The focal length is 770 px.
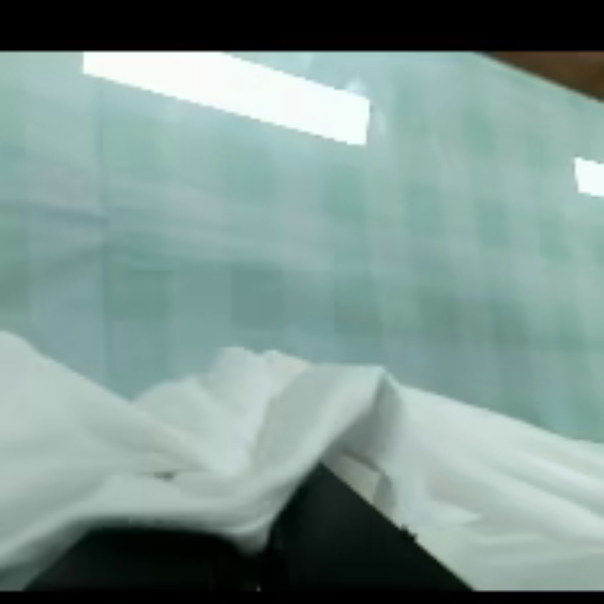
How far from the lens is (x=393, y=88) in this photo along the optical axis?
0.597 metres

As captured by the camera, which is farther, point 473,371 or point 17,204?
point 473,371

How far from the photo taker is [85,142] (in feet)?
1.370

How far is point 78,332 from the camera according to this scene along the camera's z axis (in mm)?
378

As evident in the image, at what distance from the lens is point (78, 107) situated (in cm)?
42.2

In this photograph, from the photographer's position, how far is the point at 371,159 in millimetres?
557

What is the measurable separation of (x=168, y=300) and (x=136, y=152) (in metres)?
0.088

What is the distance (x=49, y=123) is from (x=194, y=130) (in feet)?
0.299

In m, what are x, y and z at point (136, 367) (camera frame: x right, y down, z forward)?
(-0.085, 0.034, 0.391)

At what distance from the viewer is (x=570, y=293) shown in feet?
2.165

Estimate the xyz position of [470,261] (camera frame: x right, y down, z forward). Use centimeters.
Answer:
(12.7, -3.0, 59.2)

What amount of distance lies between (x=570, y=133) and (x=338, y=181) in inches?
12.31

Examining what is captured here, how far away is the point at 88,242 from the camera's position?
0.398 meters

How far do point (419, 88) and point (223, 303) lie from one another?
0.922 ft

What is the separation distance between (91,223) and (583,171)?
490 mm

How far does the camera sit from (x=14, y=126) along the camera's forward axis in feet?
1.295

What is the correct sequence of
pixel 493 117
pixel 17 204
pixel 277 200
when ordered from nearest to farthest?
1. pixel 17 204
2. pixel 277 200
3. pixel 493 117

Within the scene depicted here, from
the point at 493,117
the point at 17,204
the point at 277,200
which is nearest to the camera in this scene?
the point at 17,204

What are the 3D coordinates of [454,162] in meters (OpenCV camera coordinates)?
(0.119, -0.109, 0.618)

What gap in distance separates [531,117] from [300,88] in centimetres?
27.4

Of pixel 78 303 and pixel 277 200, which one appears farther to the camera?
pixel 277 200

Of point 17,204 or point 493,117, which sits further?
point 493,117

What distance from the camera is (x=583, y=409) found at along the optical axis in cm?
62.3
